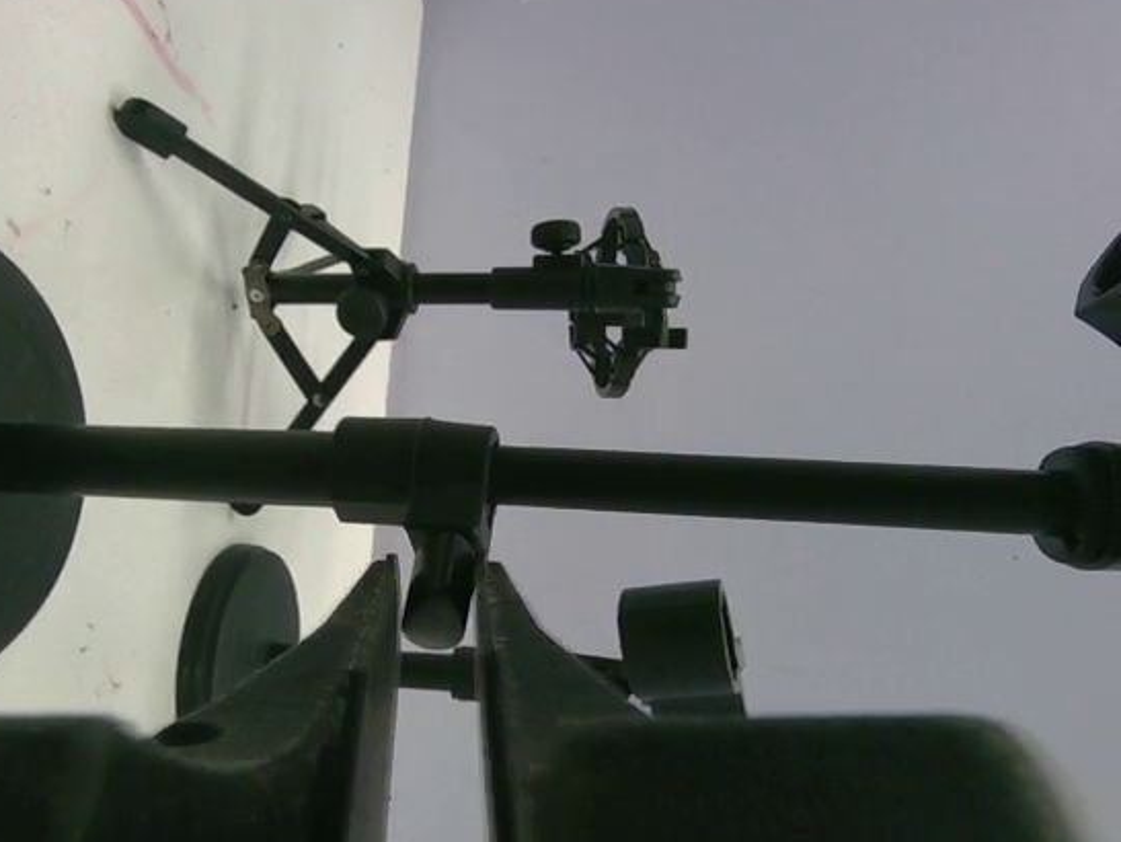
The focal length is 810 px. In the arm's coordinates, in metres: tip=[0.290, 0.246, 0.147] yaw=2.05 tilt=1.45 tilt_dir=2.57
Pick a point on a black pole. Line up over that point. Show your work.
Black pole: at (982, 500)
Where the gripper would land: (430, 574)
Gap right in the picture ≈ 0.015 m
Gap up in the picture ≈ 0.012 m
Picture right, in the arm's axes = (cos(yaw), sin(yaw)) = (cos(2.05), sin(2.05)) = (-0.461, 0.887)
Picture up, in the arm's axes = (-sin(yaw), cos(yaw)) = (-0.887, -0.461)
Move = gap right · picture right + gap up · picture up = 0.015 · (-0.461, 0.887) + 0.012 · (-0.887, -0.461) = (-0.018, 0.008) m
Goal = tip + move = (0.290, 0.246) + (-0.018, 0.008) = (0.272, 0.254) m
Length of the move = √((-0.018)² + 0.008²) = 0.01970 m
Lined up before moving (within 0.02 m)? 0.01970 < 0.02, so yes
